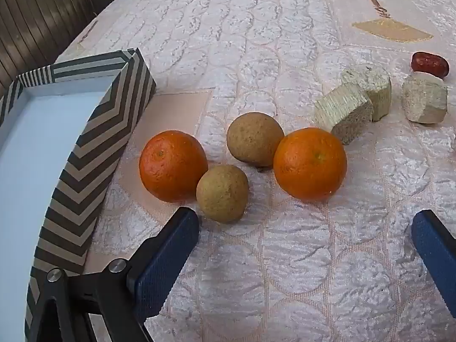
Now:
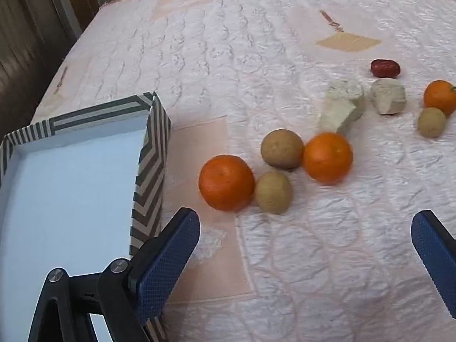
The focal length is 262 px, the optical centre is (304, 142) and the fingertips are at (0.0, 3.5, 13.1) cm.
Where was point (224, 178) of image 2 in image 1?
[160, 158]
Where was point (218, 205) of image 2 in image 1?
[151, 189]
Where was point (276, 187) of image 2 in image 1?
[218, 187]
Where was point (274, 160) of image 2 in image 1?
[236, 151]
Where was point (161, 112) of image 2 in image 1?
[142, 72]
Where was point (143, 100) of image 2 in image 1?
[127, 56]
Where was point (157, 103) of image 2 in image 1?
[137, 61]
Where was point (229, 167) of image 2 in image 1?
[171, 147]
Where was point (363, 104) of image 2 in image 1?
[386, 101]
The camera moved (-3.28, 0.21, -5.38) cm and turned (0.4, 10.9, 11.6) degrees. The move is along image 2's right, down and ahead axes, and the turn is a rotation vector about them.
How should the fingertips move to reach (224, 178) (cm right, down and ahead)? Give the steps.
Match in image 1: (160, 158)
Lens distortion: too large to triangulate
Estimated depth: about 14.2 cm
Right of the camera: about -4.5 cm
Down from the camera: about 2.0 cm
From the fingertips = (right, down, depth) - fingertips = (-4.5, 2.0, 14.2) - (0.0, 3.5, 13.1) = (-4.5, -1.5, 1.1) cm
Between the fingers? no
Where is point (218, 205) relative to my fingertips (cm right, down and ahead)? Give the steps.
Match in image 1: (151, 189)
Lens distortion: too large to triangulate
Estimated depth: about 14.3 cm
Right of the camera: about -5.0 cm
Down from the camera: about 3.6 cm
From the fingertips = (right, down, depth) - fingertips = (-5.0, 3.6, 14.3) - (0.0, 3.5, 13.1) = (-5.0, 0.1, 1.2) cm
Between the fingers? maybe
